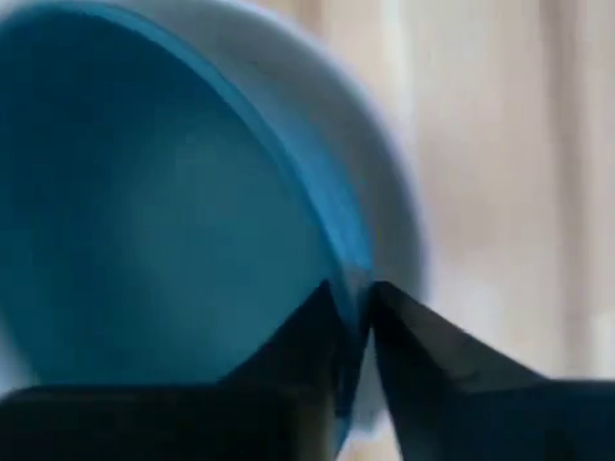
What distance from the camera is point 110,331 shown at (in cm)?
14.9

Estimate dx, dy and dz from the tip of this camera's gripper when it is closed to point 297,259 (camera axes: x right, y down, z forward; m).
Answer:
(-0.017, -0.010, 0.026)

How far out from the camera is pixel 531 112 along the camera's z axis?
0.667 feet

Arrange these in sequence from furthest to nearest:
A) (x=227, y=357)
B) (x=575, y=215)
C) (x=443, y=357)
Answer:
1. (x=575, y=215)
2. (x=227, y=357)
3. (x=443, y=357)

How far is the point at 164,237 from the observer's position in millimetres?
147

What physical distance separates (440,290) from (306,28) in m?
0.157

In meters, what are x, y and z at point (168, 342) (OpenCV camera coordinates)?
(-0.050, 0.040, 0.149)

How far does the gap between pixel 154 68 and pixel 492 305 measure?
0.632 feet

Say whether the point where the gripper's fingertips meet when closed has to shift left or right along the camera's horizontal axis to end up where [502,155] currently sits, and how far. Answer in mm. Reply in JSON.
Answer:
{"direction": "right", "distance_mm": 86}

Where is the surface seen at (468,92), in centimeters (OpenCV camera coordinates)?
(8.2, -7.0, 20.8)

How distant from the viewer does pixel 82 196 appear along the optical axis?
14.5 cm

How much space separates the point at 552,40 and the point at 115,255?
21.9 cm

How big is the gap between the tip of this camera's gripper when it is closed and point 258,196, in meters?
0.050

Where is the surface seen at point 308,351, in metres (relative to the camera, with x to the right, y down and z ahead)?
(0.000, 0.019, 0.066)

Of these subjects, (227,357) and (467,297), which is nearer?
(227,357)

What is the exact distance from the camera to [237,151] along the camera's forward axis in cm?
13.4

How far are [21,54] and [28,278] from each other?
7.4cm

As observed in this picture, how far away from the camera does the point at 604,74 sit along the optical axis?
195 mm

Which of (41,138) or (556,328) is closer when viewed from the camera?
(41,138)

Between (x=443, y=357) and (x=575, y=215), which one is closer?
(x=443, y=357)

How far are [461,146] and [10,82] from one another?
189mm

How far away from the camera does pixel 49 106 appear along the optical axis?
5.15 inches

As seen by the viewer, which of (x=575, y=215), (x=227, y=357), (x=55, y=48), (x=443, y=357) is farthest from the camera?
(x=575, y=215)

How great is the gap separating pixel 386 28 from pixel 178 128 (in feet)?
0.438

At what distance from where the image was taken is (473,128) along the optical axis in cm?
21.0

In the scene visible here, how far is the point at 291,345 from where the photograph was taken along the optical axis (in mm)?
69

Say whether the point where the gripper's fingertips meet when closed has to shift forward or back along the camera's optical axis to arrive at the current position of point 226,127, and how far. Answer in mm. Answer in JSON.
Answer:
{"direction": "forward", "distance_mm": 24}
